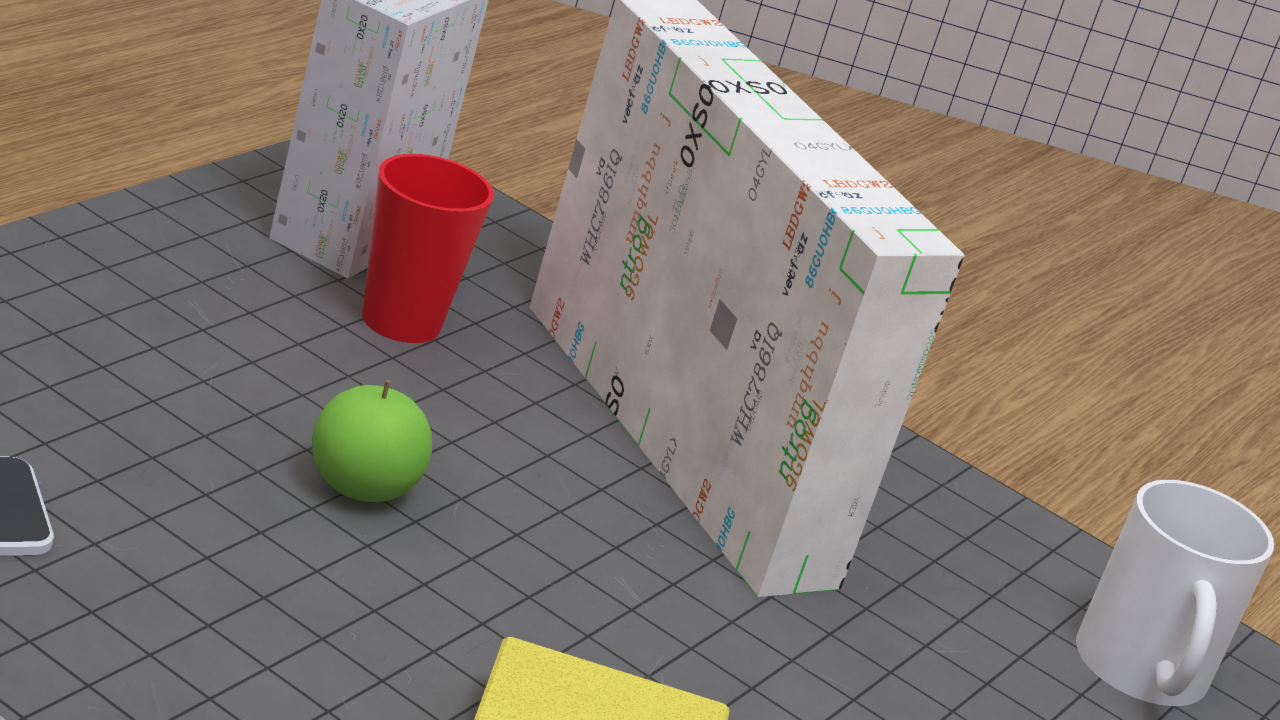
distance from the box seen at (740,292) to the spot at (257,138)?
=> 191 cm.
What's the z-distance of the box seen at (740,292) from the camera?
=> 135 cm.
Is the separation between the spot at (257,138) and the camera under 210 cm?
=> No.
